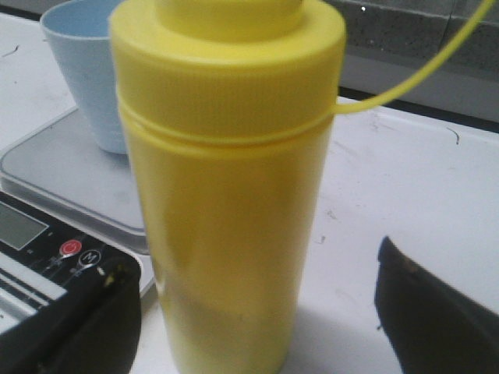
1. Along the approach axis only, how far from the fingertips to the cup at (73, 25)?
Around 161 millimetres.
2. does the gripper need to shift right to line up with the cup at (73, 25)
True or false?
False.
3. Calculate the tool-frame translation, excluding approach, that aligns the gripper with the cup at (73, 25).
Left by 112 millimetres / up by 75 millimetres.
